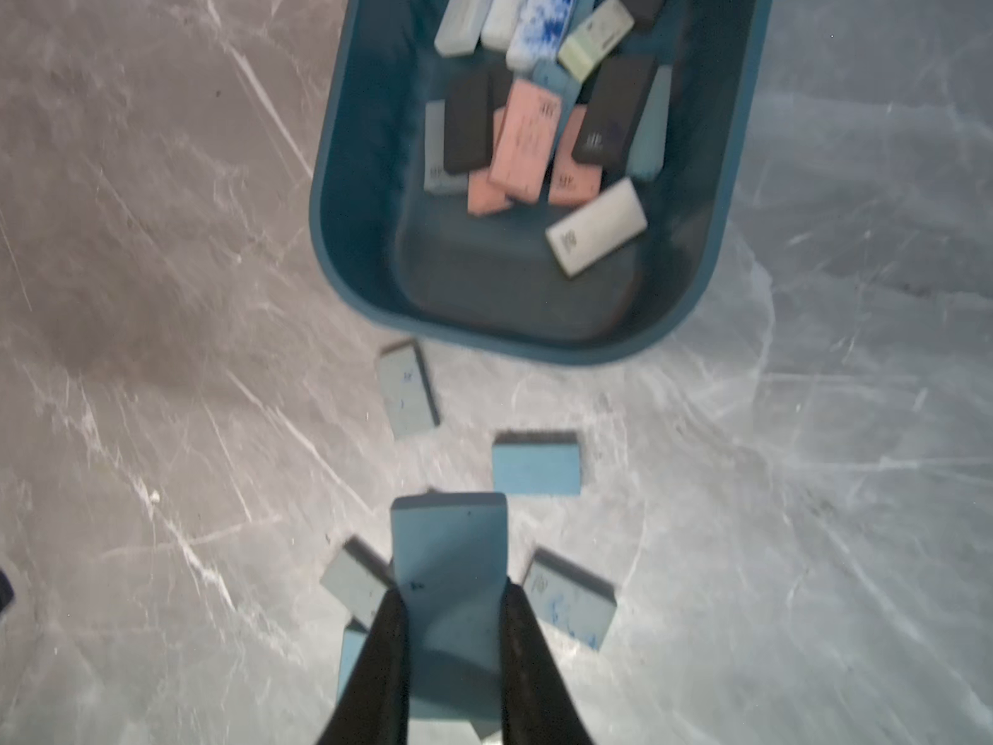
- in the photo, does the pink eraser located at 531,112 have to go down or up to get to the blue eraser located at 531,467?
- Down.
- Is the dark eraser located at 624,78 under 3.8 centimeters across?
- Yep.
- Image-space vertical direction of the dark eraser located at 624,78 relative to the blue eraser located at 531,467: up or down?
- Up.
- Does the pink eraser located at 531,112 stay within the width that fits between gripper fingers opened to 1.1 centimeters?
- Nope.
